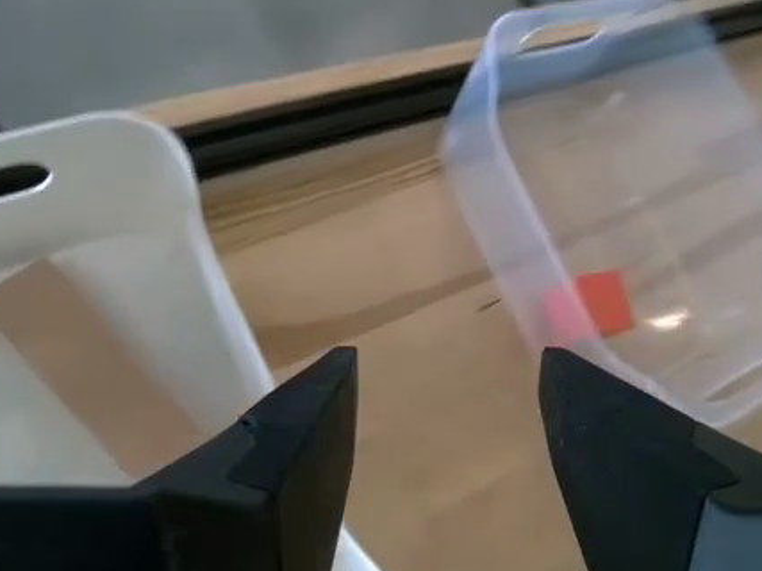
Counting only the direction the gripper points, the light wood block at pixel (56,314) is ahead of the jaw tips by 11 centimetres.
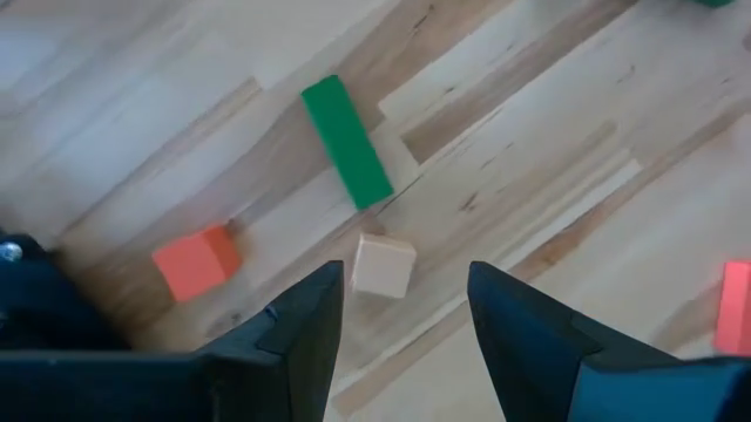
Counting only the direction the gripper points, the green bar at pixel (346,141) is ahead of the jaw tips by 12 centimetres.
